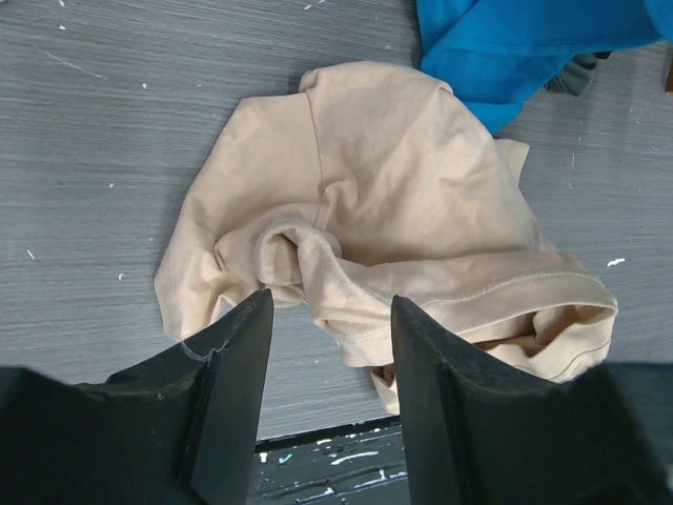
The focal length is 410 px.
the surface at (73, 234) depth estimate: 0.284 m
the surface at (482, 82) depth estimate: 0.347 m
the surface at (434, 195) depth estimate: 0.305 m
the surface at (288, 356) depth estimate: 0.360 m
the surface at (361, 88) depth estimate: 0.291 m
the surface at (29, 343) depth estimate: 0.285 m
